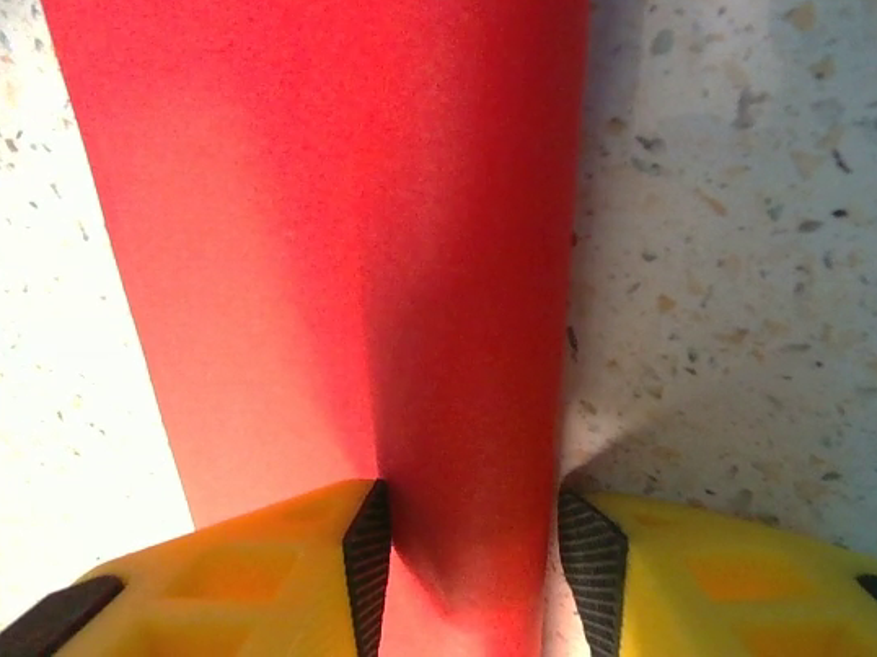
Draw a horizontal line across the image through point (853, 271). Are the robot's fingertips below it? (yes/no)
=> Yes
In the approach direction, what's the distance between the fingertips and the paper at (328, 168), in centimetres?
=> 0.9
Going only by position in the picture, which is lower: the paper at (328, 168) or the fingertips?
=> The fingertips
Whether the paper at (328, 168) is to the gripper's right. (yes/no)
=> No
